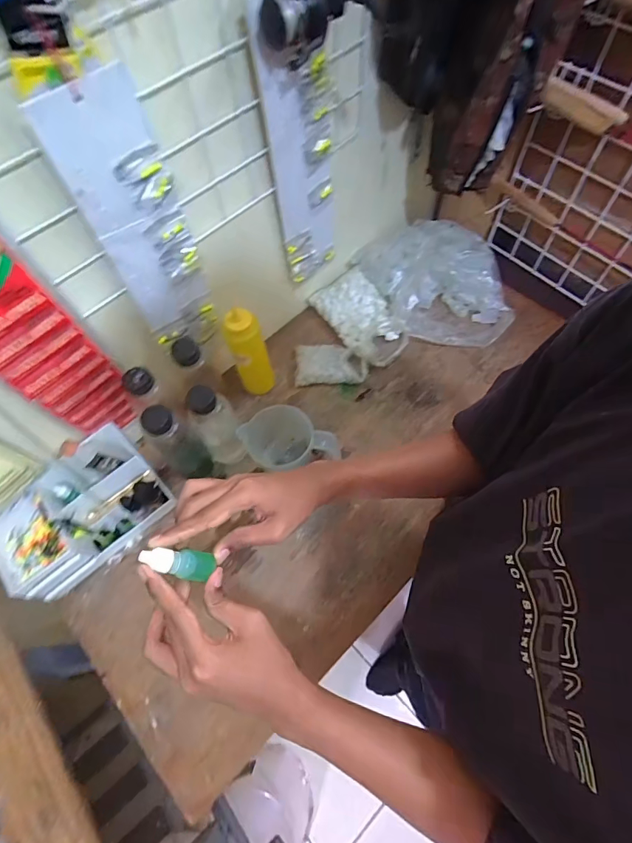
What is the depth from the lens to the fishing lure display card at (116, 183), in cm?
46.7
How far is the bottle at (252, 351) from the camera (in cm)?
70.5
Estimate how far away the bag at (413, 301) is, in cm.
81.0
